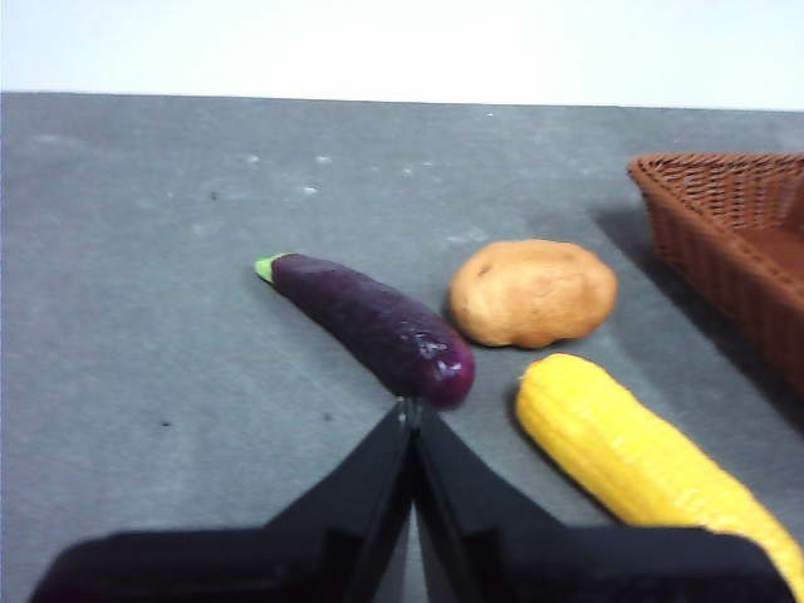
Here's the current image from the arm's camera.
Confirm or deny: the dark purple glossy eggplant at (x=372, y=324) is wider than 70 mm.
no
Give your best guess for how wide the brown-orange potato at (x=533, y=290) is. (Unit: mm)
62 mm
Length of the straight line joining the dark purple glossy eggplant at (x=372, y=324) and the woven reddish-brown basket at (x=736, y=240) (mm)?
218 mm
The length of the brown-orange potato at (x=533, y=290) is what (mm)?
95 mm
